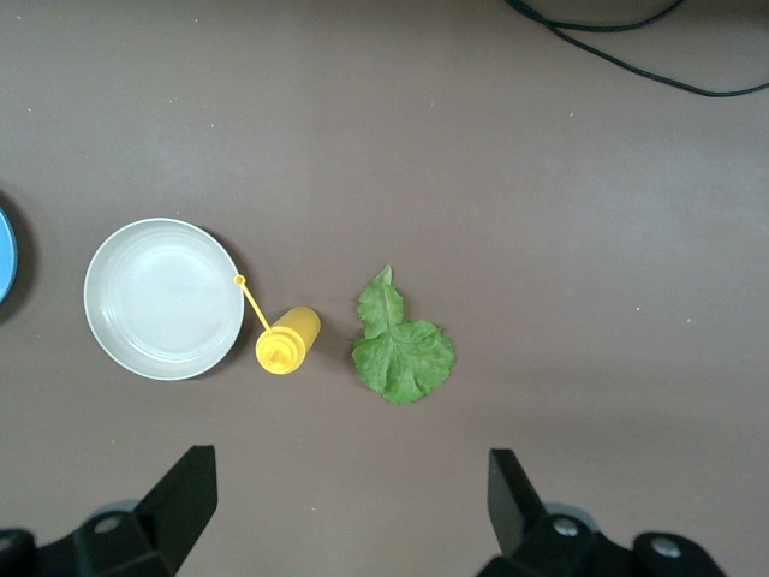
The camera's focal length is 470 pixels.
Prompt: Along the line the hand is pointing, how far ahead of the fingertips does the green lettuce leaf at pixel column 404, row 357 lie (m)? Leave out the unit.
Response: 0.40

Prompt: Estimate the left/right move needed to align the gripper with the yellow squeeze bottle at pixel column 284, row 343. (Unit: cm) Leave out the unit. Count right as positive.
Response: -8

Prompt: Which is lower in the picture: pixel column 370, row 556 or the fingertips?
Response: pixel column 370, row 556

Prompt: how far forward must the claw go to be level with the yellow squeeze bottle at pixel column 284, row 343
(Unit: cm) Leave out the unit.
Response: 26

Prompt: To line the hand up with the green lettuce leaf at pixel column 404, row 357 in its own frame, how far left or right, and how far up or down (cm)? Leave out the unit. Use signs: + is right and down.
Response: 3, 7

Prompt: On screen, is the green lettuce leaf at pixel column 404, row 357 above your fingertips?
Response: yes

